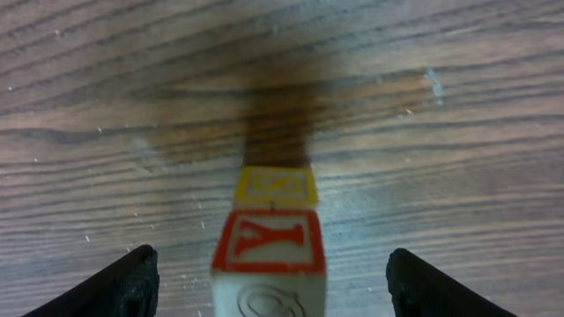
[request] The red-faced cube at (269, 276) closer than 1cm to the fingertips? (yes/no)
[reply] No.
